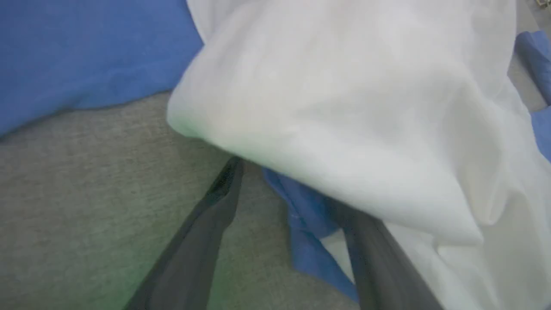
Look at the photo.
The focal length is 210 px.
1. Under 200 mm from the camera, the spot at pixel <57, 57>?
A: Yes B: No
A
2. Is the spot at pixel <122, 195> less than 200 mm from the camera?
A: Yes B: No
A
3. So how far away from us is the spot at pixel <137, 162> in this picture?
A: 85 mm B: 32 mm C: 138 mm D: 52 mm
A
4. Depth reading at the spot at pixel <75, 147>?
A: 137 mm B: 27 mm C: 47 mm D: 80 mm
D
